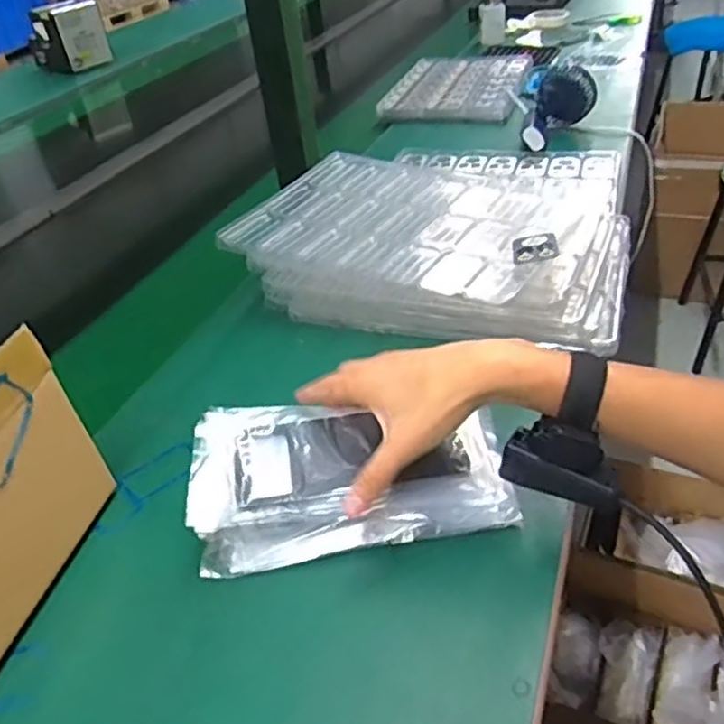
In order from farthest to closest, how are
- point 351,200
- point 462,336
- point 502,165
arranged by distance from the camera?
point 502,165 > point 351,200 > point 462,336

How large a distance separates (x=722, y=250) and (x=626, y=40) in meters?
0.66

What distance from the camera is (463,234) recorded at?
2.116 ft

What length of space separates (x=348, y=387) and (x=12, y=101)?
1.72 metres

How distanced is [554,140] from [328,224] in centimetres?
48.1

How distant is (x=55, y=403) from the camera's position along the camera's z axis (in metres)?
0.46

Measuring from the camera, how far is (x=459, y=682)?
15.13 inches

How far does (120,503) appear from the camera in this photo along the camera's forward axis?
517mm

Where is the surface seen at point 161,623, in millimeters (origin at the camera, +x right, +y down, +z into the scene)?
(-124, 161, 428)

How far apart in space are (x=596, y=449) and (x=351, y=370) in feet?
0.55

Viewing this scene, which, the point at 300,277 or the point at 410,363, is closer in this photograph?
the point at 410,363

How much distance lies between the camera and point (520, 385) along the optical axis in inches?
15.70

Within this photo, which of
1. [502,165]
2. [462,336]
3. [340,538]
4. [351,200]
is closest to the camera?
[340,538]

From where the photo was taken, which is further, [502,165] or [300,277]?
[502,165]

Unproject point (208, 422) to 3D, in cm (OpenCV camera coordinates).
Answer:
(-11.4, 4.5, 51.1)

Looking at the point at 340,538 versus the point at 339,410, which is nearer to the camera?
the point at 340,538

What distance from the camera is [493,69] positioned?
1274 millimetres

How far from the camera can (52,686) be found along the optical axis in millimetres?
402

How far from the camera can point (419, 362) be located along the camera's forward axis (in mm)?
431

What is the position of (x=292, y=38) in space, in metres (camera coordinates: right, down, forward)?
(-0.073, -0.338, 0.711)

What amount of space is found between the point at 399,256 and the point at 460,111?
1.952 feet

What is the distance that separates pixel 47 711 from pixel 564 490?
1.061ft

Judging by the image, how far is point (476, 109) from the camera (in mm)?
1118
